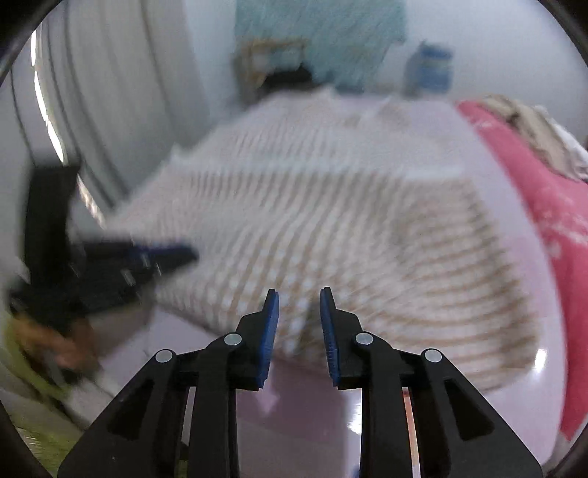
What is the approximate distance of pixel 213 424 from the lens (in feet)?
0.131

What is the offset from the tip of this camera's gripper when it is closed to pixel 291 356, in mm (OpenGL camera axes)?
(-6, -32, 6)

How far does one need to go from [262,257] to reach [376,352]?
0.114m

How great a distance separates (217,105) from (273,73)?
0.584 m

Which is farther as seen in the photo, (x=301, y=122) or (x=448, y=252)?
(x=301, y=122)

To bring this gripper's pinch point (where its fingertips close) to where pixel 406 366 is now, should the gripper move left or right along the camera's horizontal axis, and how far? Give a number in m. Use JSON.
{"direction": "right", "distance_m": 0.036}

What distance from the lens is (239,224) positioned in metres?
0.195

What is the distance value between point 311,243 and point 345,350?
9.9 cm

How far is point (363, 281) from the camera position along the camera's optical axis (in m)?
0.147

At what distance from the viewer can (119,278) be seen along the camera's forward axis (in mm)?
116

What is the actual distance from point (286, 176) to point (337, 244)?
9.1 centimetres

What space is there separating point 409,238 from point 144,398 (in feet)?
0.620

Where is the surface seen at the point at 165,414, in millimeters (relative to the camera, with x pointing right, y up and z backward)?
(-38, -49, -41)

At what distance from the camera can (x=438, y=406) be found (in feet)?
0.136

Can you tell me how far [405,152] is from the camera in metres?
0.248

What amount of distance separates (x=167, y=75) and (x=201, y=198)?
1510 millimetres

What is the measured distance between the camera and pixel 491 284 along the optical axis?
123mm

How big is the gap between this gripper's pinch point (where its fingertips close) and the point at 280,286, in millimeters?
24

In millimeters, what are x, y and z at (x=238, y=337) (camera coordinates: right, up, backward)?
(-23, -36, -77)

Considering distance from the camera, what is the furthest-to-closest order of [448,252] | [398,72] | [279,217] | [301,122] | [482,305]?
[398,72] > [301,122] > [279,217] > [448,252] > [482,305]

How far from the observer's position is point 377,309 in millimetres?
133

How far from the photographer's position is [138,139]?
0.986 metres

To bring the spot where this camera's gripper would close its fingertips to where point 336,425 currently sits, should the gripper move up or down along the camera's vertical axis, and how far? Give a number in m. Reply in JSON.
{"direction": "down", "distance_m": 0.066}

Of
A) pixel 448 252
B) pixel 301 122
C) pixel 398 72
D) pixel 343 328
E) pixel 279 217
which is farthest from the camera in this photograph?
pixel 398 72

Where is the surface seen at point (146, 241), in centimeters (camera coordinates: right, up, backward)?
(-16.4, 0.0, -20.2)

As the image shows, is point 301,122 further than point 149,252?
Yes

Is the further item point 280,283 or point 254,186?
point 254,186
